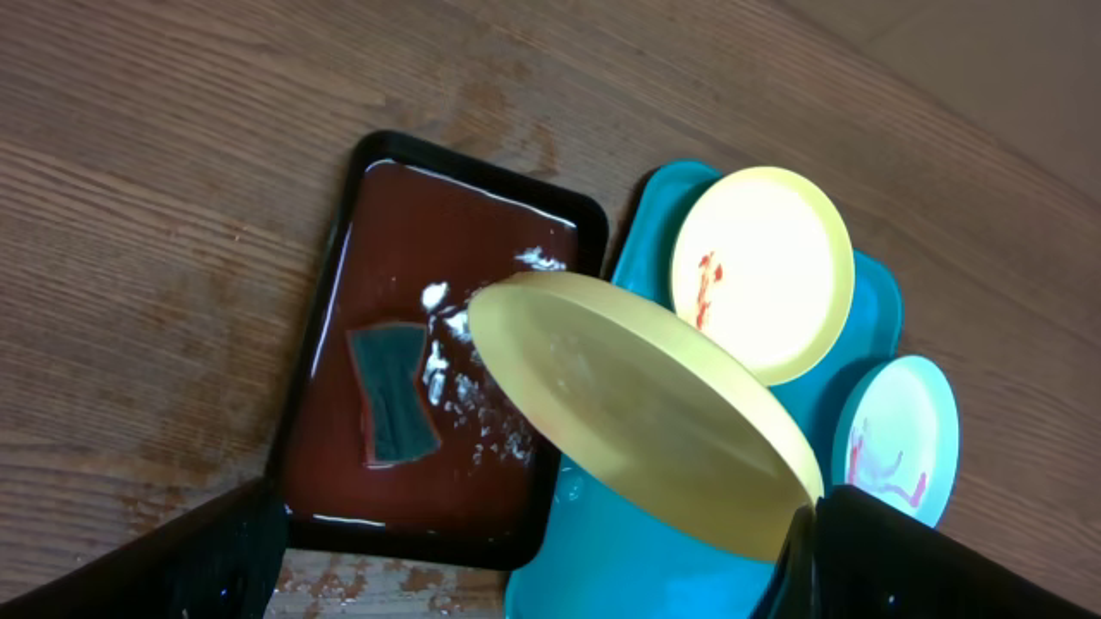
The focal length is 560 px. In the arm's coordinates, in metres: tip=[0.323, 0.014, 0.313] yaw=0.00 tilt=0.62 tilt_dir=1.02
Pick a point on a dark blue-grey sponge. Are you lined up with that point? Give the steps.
Dark blue-grey sponge: at (394, 396)
Going straight down, the gripper lands at: (392, 385)
Gap right in the picture ~ 0.002 m
Gap up in the picture ~ -0.008 m
Picture right, in the arm's axes = (cos(yaw), sin(yaw)) = (cos(0.00), sin(0.00)) = (1.000, 0.000)
Picture up, in the arm's axes = (-sin(yaw), cos(yaw)) = (0.000, 1.000)
Move = gap right * picture right + gap up * picture up = 0.002 * (1.000, 0.000) + (-0.008) * (0.000, 1.000) = (0.002, -0.008) m
New position = tip + move = (0.323, 0.014) + (0.002, -0.008) = (0.325, 0.006) m
Distance to move = sqrt(0.002**2 + (-0.008)**2) = 0.008 m
Lined up (within 0.02 m)? 0.008 < 0.02, so yes
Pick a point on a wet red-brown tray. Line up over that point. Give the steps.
Wet red-brown tray: at (430, 224)
Going straight down, the gripper lands at: (392, 385)
Gap right in the picture ~ 0.024 m
Gap up in the picture ~ 0.115 m
Picture right, in the arm's axes = (cos(yaw), sin(yaw)) = (cos(0.00), sin(0.00)) = (1.000, 0.000)
Picture up, in the arm's axes = (-sin(yaw), cos(yaw)) = (0.000, 1.000)
Move = gap right * picture right + gap up * picture up = 0.024 * (1.000, 0.000) + 0.115 * (0.000, 1.000) = (0.024, 0.115) m
New position = tip + move = (0.323, 0.014) + (0.024, 0.115) = (0.347, 0.129) m
Distance to move = sqrt(0.024**2 + 0.115**2) = 0.117 m
Lined up to begin with (within 0.02 m)? 0.117 >= 0.02, so no
